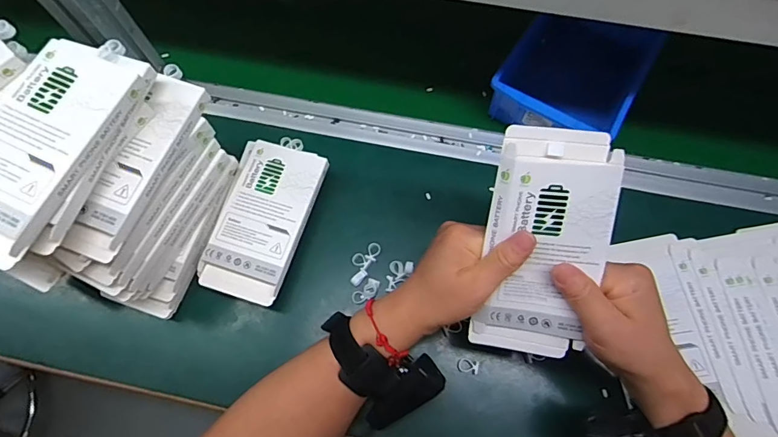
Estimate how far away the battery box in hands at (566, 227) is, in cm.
31.7
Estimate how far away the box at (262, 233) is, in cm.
42.4
